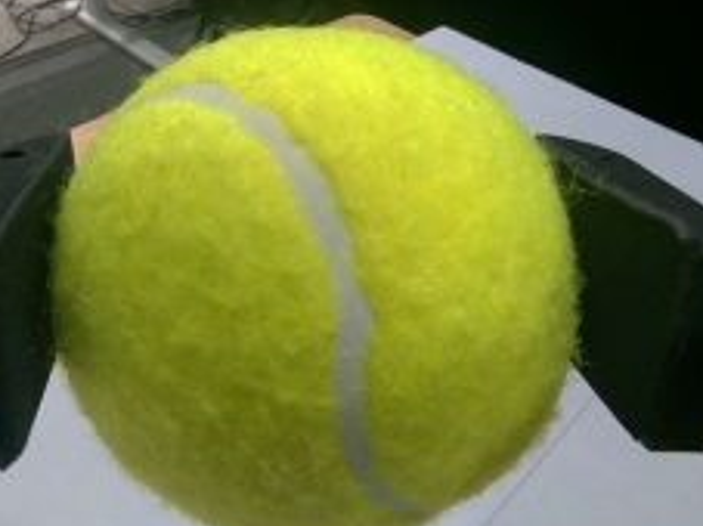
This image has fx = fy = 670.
**Find the depth of the held ball at [314, 283]. I need it in centimetres.**
7.2

**Tell me how far into the scene the spot at pixel [332, 196] sits, measured from the camera. I need it in centimetres.**
7.3

**Measure the straight-line distance from the spot at pixel [332, 196] to the held ball at [314, 283]. I need it in centimetres.**
1.0

**the spot at pixel [10, 416] vs the spot at pixel [645, 465], which is further away**
spot at pixel [645, 465]

